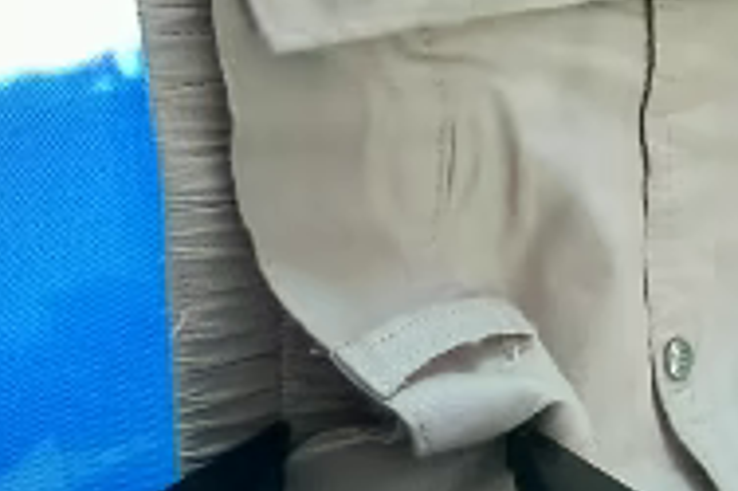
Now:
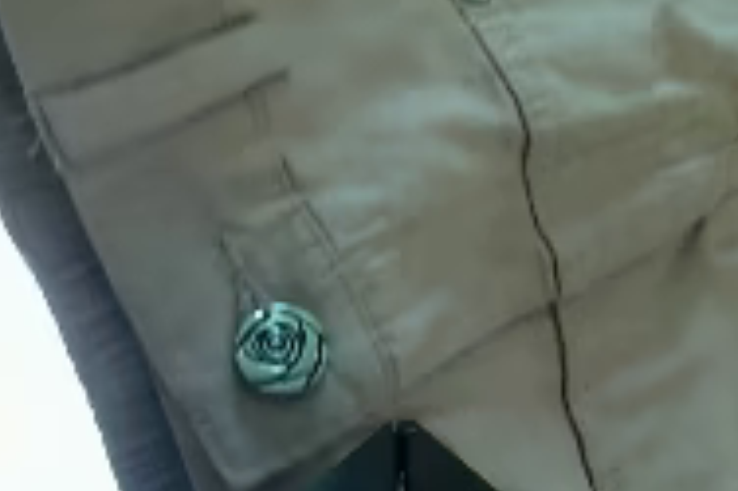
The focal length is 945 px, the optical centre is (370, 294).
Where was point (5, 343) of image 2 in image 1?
out of view
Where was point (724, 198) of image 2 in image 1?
out of view
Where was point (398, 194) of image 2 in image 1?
out of view
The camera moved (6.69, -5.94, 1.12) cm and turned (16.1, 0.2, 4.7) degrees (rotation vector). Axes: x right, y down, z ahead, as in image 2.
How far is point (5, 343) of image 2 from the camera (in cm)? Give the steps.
Same point in image 1: out of view, so can't triangulate
Depth by eye: about 16.1 cm
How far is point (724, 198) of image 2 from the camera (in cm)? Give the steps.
Same point in image 1: out of view, so can't triangulate
Depth by eye: about 25.8 cm
